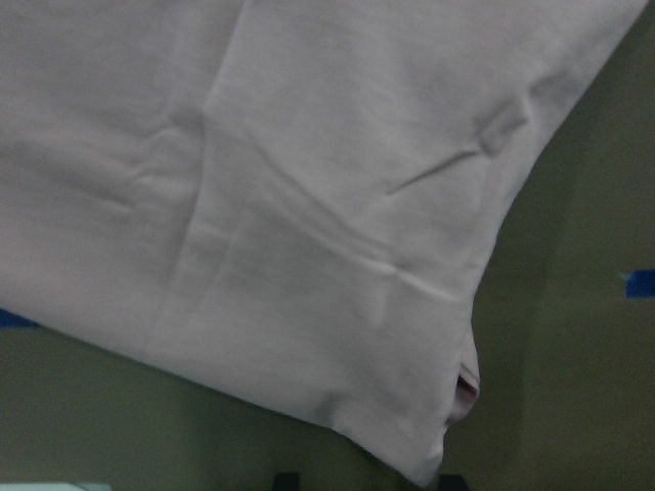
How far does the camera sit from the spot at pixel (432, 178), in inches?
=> about 5.7 in
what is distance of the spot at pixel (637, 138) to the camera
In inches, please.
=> about 5.6 in
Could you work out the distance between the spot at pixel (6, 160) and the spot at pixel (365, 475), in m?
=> about 0.164 m
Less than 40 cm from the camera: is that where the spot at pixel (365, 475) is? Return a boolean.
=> true
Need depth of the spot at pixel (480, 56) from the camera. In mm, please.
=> about 137 mm
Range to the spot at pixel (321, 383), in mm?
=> about 155 mm
